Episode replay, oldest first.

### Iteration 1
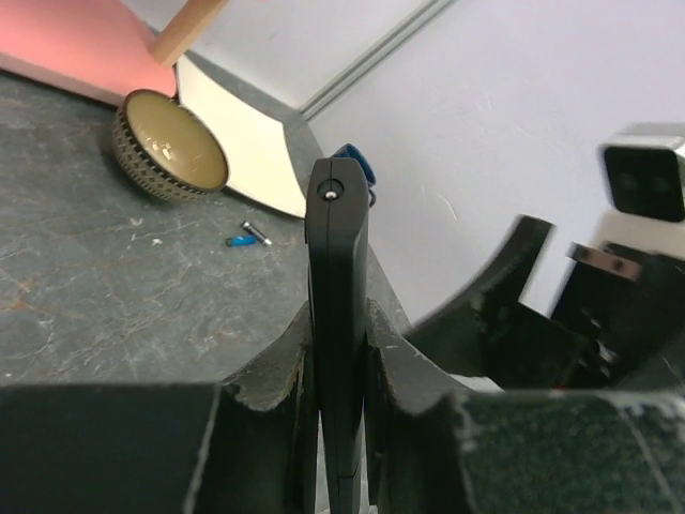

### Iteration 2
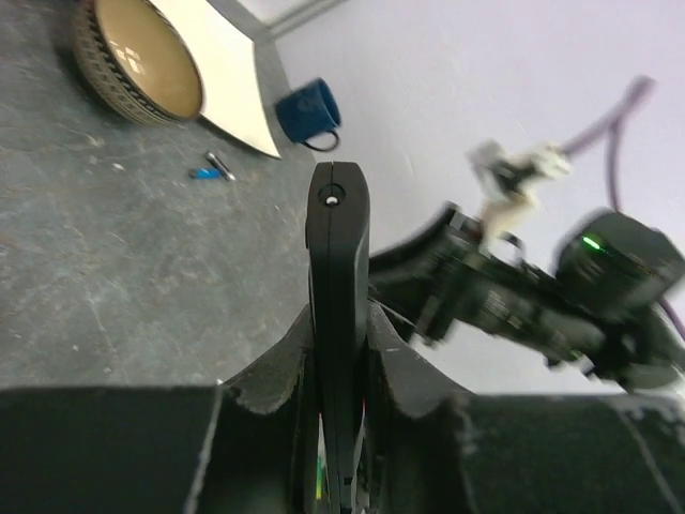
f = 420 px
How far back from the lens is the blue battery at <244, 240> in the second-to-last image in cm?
The camera is 48.1 cm from the blue battery at <244, 240> in the second-to-last image.

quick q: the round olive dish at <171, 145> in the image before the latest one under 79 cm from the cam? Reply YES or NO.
YES.


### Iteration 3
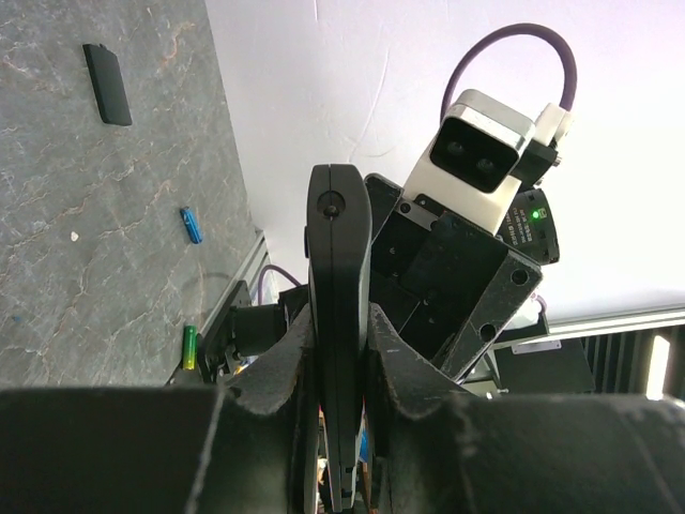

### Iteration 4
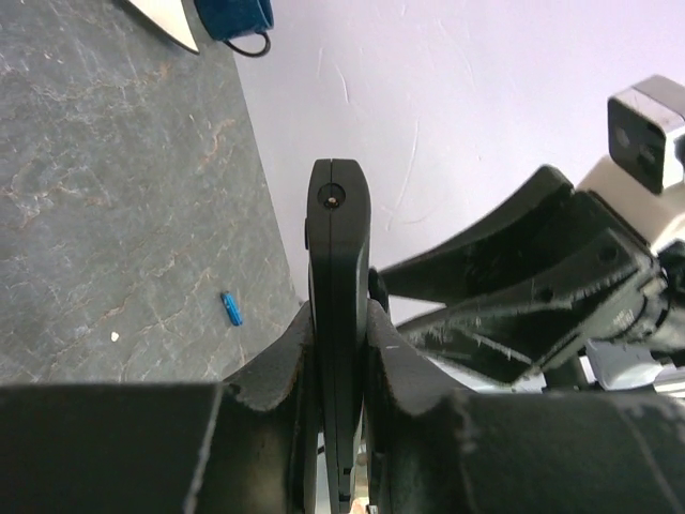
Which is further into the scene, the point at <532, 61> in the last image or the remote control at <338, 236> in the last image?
The point at <532, 61> in the last image is further.

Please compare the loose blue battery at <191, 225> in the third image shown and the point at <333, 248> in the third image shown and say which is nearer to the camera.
The point at <333, 248> in the third image shown is the nearer one.


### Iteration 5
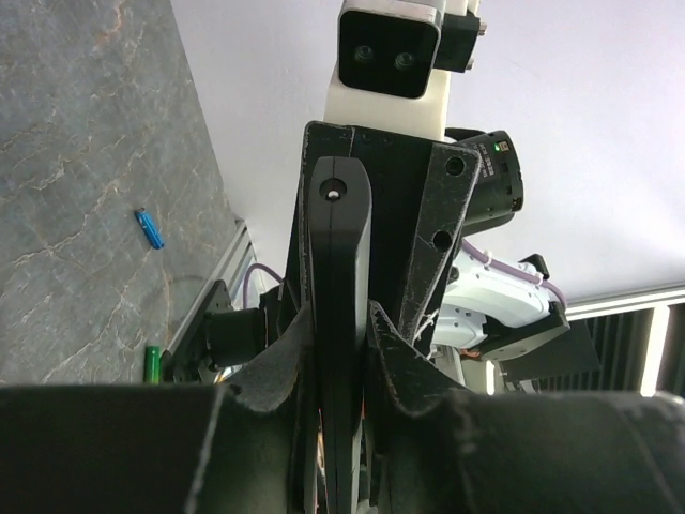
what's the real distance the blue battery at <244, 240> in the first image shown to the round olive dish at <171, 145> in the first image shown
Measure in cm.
~12.6 cm

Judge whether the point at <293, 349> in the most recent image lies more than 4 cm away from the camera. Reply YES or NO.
YES.

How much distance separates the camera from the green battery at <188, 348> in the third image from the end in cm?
Looks like 40.4 cm.

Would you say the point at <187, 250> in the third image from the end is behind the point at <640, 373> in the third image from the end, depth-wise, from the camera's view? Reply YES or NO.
NO.

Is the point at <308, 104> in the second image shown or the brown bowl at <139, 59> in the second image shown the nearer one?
Should be the brown bowl at <139, 59> in the second image shown.

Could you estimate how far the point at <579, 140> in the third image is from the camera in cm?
Maybe 75.5 cm.

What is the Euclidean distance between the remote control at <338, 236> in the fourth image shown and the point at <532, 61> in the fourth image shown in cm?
They're about 74.9 cm apart.

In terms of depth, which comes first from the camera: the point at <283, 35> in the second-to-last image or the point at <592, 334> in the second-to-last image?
The point at <592, 334> in the second-to-last image.

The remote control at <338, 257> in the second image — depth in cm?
It's about 8.1 cm away.

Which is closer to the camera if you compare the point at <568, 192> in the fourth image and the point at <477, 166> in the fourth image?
Pretty sure it's the point at <568, 192> in the fourth image.

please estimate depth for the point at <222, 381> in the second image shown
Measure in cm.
The point at <222, 381> in the second image shown sits about 37.5 cm away.

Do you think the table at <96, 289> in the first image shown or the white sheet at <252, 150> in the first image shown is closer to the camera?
The table sits closer.

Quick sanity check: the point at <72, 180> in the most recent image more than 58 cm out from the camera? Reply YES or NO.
NO.

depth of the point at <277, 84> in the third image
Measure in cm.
It's roughly 70.1 cm from the lens.

